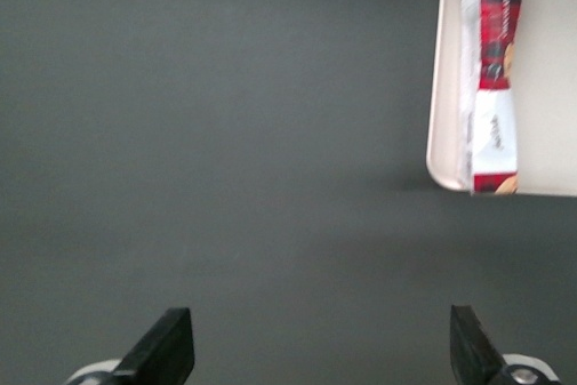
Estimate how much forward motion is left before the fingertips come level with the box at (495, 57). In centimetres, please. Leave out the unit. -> 25.3
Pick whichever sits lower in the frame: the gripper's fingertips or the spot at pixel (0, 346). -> the spot at pixel (0, 346)
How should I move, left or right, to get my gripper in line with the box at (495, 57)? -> right
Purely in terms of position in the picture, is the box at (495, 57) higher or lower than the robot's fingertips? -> higher
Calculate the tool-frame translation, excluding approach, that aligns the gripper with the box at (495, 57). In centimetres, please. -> 14.3 right, then 10.9 up
